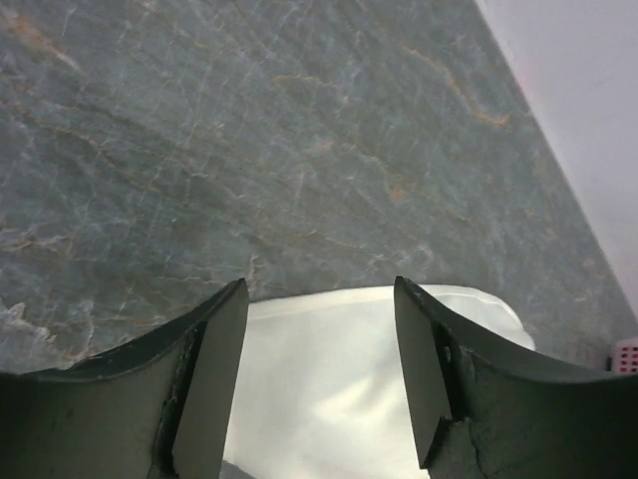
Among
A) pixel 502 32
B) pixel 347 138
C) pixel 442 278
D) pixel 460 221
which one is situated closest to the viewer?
pixel 347 138

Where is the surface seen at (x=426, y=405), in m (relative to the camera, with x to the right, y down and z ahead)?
(0.028, 0.045, 0.106)

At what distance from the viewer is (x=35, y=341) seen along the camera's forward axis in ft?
0.538

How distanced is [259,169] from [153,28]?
0.093m

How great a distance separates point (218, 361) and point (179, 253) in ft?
0.356

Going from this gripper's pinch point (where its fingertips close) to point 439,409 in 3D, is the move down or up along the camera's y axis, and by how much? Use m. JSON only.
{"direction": "down", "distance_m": 0.022}

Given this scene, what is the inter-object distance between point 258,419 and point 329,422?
0.053 m

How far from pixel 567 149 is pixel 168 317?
533mm

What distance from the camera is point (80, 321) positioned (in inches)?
6.88

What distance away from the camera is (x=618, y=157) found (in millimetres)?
487

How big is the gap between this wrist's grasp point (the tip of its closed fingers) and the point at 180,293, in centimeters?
9.1

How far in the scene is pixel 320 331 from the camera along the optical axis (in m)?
0.255

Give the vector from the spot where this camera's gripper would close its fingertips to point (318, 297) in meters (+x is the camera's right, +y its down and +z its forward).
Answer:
(-0.002, 0.019, 0.107)

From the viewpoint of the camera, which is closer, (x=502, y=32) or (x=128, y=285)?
(x=128, y=285)

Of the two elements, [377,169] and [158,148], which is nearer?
[158,148]

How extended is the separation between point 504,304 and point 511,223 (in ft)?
0.337

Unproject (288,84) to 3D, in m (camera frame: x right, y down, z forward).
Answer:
(-0.024, -0.104, 0.257)

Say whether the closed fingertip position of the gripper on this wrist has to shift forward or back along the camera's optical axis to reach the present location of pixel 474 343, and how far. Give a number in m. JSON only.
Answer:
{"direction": "back", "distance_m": 0.063}

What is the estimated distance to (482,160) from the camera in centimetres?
39.8

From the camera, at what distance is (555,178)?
0.508 meters

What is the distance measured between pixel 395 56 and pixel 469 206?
153 millimetres

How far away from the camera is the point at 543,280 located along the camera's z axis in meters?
0.459

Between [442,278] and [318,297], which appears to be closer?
[318,297]

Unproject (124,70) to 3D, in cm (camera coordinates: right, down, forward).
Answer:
(-10.1, -8.6, 19.5)

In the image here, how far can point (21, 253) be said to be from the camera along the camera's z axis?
0.164m

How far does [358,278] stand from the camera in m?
0.279

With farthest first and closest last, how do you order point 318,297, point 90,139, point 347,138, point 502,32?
point 502,32 → point 347,138 → point 318,297 → point 90,139
